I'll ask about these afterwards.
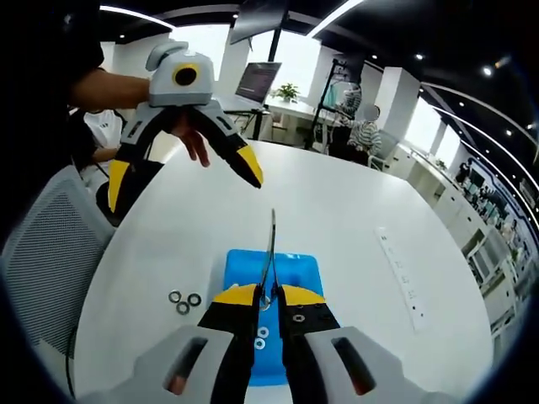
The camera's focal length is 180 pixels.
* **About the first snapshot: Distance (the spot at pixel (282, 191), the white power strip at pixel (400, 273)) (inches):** 14.1
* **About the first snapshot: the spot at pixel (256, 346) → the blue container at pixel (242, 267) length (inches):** 4.4
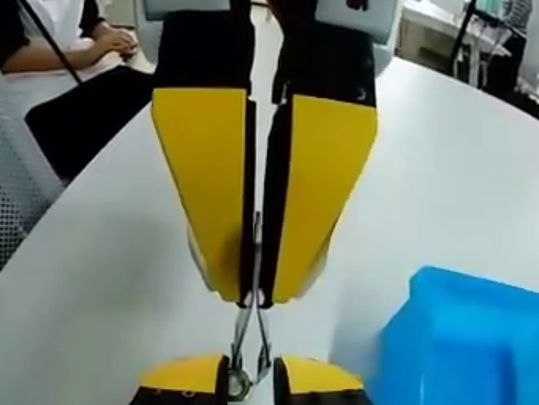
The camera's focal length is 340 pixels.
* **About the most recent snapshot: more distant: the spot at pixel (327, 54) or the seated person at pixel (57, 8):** seated person at pixel (57, 8)
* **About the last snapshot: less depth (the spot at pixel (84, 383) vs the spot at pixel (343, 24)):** spot at pixel (343, 24)
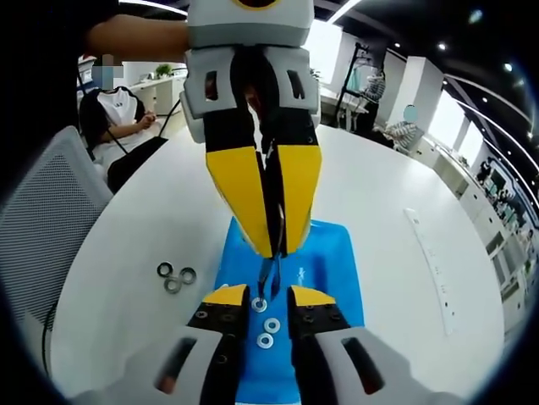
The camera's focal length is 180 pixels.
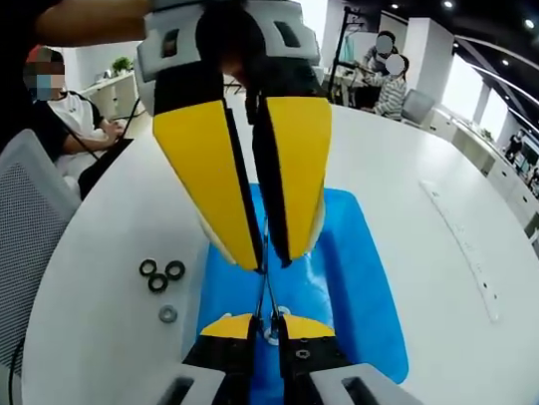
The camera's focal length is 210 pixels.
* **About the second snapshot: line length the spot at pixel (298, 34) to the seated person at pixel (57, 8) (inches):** 37.9
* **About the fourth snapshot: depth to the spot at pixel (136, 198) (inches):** 9.2
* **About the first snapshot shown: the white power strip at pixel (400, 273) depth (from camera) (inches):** 11.9
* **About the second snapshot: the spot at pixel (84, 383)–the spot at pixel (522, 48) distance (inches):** 98.3
